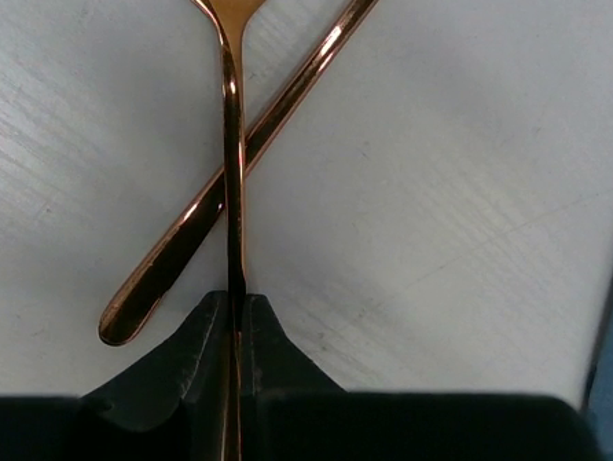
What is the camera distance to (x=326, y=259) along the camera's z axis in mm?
150

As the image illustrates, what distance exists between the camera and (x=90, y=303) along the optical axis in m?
0.137

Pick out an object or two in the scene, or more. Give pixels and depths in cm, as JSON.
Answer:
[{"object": "spoon", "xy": [334, 39], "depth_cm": 12.6}]

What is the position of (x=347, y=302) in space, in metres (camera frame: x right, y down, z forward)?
(0.011, 0.021, 0.157)

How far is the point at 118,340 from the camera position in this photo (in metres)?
0.142

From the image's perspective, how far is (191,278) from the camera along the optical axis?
0.142m

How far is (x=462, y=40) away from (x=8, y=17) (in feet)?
0.340

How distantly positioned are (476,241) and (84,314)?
111mm

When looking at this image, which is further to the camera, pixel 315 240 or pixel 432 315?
pixel 432 315

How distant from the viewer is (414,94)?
0.137 m

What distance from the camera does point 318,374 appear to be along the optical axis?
0.088 metres

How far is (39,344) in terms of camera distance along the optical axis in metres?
0.138

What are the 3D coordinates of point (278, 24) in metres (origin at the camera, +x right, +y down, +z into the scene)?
(-0.006, -0.047, 0.122)

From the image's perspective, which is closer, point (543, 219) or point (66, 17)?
point (66, 17)

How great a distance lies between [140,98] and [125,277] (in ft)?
0.152

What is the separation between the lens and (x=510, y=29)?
0.137 m

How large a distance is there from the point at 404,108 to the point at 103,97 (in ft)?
0.239

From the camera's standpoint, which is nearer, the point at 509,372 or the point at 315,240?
the point at 315,240
